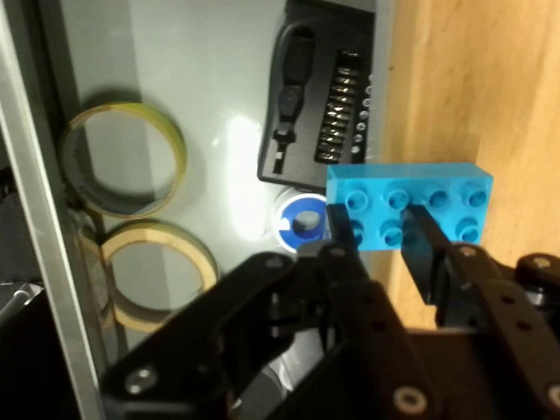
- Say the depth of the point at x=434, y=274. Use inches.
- about 5 inches
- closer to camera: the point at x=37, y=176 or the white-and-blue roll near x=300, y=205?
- the point at x=37, y=176
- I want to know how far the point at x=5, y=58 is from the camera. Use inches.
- about 9 inches
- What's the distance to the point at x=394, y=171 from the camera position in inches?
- about 7 inches
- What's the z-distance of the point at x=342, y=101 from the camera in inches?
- about 12 inches
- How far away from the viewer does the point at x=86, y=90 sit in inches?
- about 12 inches
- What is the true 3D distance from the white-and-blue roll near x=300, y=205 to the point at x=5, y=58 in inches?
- about 8 inches
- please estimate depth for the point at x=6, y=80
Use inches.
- about 9 inches
